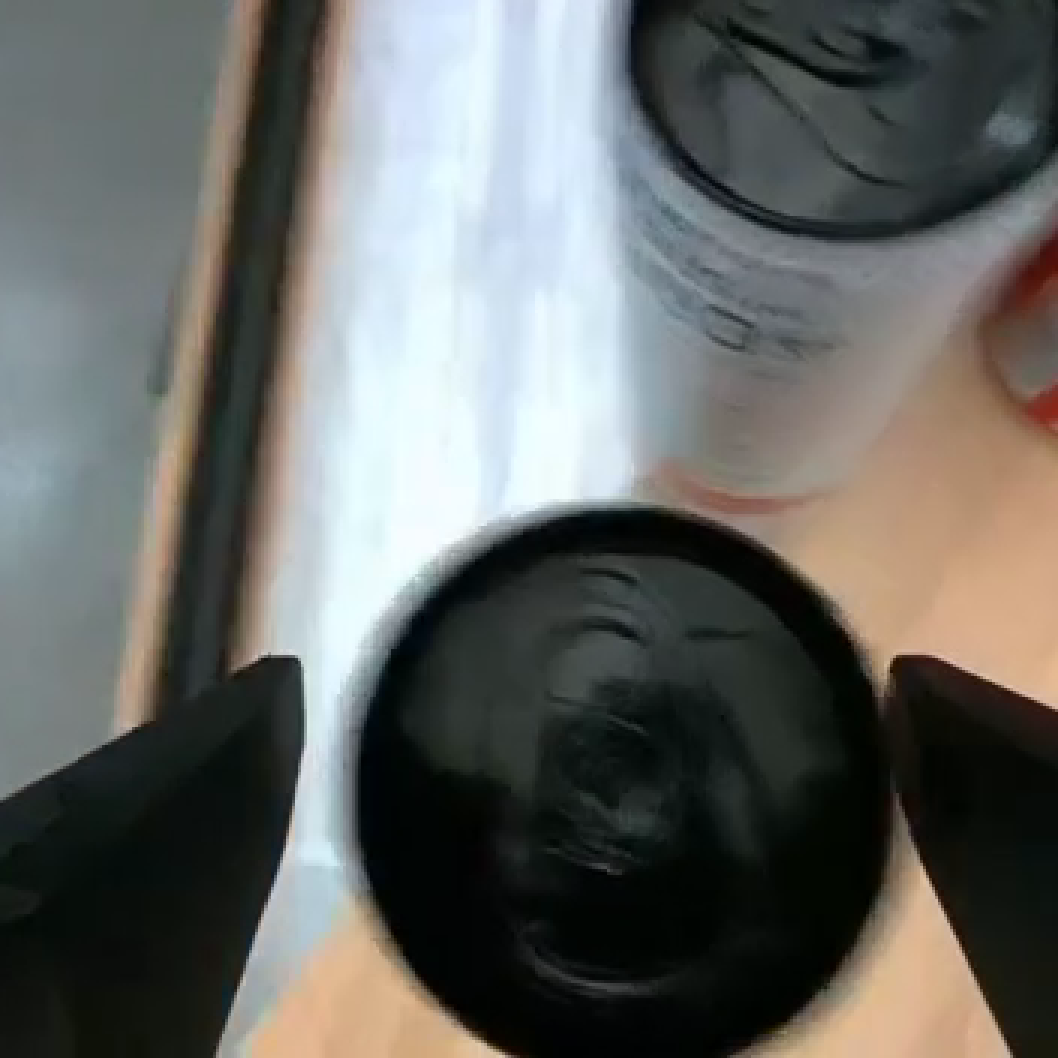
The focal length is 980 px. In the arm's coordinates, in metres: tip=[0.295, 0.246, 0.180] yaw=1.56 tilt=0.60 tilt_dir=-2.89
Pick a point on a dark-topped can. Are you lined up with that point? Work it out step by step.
Dark-topped can: pixel (614, 764)
Where the gripper would land, going straight down: (585, 696)
Offset right in the image: about 0.003 m
Offset up in the image: about -0.008 m
Image right, in the arm's axes = (cos(yaw), sin(yaw)) = (cos(1.56), sin(1.56)) = (0.011, 1.000)
Image up, in the arm's axes = (-sin(yaw), cos(yaw)) = (-1.000, 0.011)
Move = offset right * image right + offset up * image up = 0.003 * (0.011, 1.000) + (-0.008) * (-1.000, 0.011) = (0.008, 0.003) m
Target = tip + move = (0.295, 0.246) + (0.008, 0.003) = (0.303, 0.249) m
Length of the move = sqrt(0.008^2 + 0.003^2) = 0.009 m
Lined up (within 0.02 m)? 0.009 < 0.02, so yes
